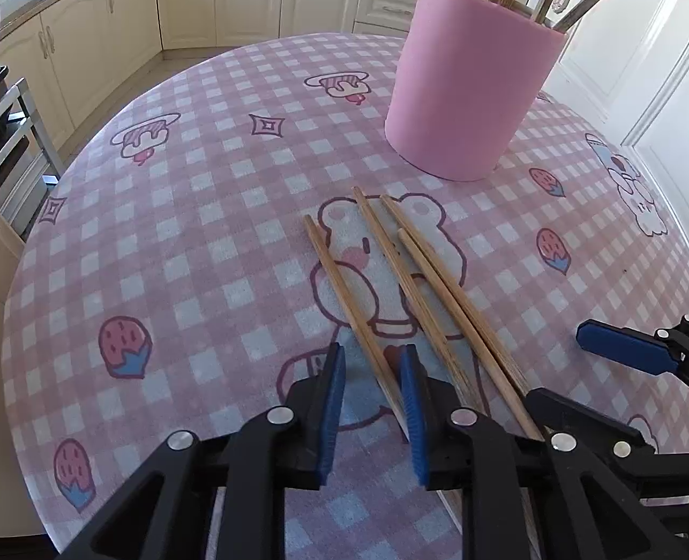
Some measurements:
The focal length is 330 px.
Prompt: Range to the spot at pixel (243, 75)? (in inches) Tell me briefly.
Response: Close to 8.7 inches.

Prompt: Distance of the spot at pixel (442, 339) relative to the spot at pixel (551, 393)? (in inches) Tell me briefly.
Response: Estimated: 2.0 inches.

Prompt: the depth at the cup located at (469, 98)? (in inches) Tell me briefly.
Response: Estimated at 5.4 inches.

